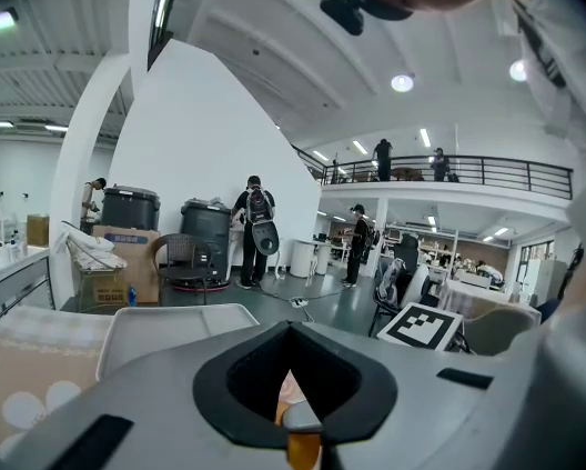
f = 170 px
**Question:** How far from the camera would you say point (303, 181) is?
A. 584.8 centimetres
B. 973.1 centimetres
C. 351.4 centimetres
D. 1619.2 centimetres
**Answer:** C.

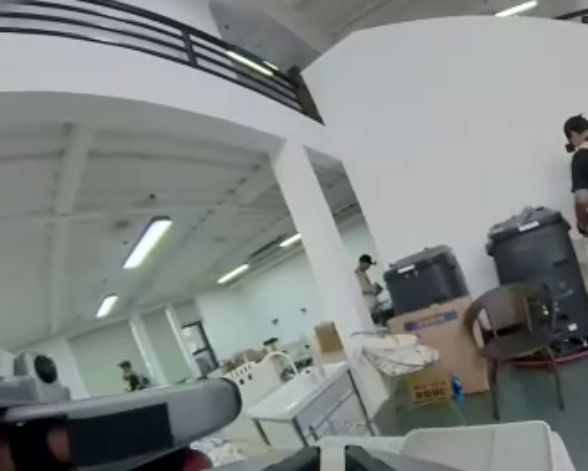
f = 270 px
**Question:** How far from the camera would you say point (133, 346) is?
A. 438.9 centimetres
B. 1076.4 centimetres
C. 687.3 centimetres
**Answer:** A.

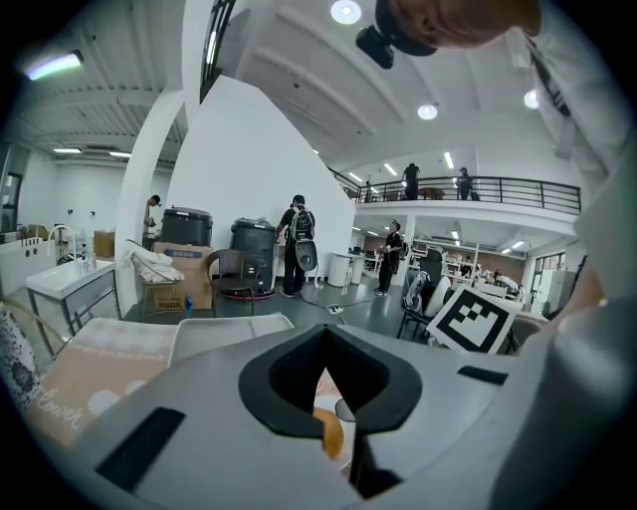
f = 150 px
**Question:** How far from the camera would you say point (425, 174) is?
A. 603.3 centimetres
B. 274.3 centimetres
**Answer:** A.

